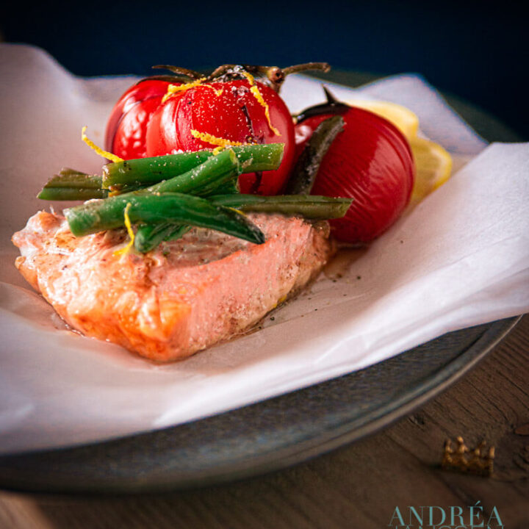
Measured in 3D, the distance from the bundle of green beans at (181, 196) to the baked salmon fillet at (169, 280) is 2.6 cm.
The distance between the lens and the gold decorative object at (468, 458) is 23.8 cm.
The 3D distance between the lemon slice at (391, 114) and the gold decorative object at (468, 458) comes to 19.2 cm.
